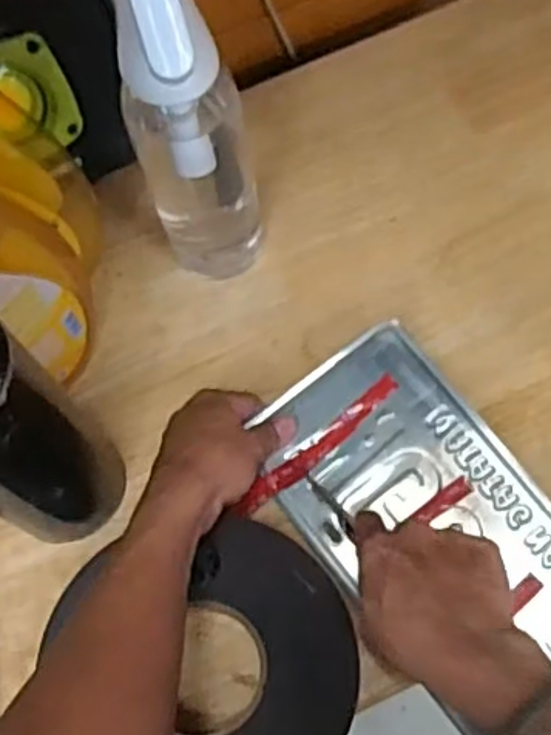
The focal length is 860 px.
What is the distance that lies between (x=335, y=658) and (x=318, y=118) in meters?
0.403

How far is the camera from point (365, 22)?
775mm

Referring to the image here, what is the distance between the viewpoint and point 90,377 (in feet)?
1.976

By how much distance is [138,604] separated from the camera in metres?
0.398

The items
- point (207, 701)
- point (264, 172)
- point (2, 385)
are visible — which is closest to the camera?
point (2, 385)

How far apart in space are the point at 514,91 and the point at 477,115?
38 millimetres

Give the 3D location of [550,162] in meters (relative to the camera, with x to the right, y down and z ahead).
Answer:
(0.210, -0.154, 0.657)

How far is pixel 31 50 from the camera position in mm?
574

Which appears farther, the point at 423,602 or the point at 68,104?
the point at 68,104

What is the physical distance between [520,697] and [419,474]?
19.5 cm

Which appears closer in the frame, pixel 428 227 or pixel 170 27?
pixel 170 27

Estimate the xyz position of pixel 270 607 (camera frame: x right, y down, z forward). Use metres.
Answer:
(-0.002, 0.150, 0.528)

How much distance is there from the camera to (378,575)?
432 millimetres

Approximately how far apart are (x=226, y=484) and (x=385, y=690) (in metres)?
0.170

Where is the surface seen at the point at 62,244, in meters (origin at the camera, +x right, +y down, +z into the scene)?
(-0.131, -0.074, 0.562)

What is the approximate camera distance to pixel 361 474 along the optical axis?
1.815 feet

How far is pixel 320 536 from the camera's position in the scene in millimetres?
546

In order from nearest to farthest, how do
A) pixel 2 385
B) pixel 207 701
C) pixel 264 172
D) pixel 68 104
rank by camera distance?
pixel 2 385 < pixel 207 701 < pixel 68 104 < pixel 264 172

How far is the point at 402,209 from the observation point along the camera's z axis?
0.649 m

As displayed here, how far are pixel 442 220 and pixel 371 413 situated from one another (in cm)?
16.9

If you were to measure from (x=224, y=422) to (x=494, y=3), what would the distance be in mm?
429

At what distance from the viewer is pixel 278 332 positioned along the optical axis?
0.623m
